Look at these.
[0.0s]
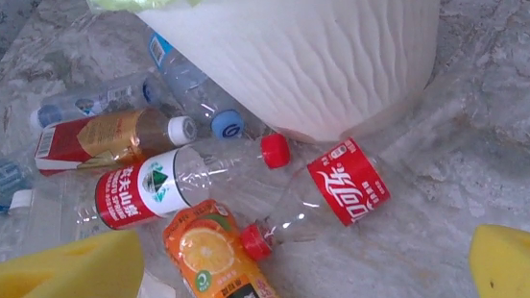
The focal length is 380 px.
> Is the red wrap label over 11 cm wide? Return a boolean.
false
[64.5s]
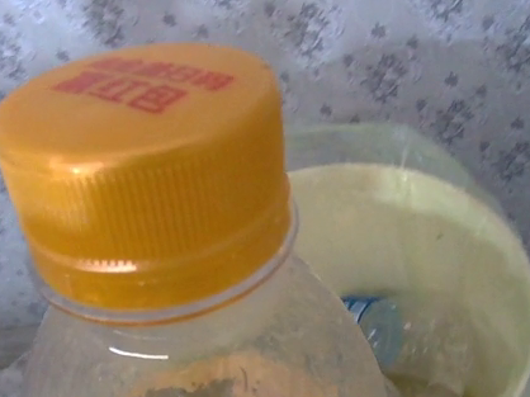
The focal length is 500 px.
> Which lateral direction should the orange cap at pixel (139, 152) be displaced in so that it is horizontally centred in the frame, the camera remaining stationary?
right
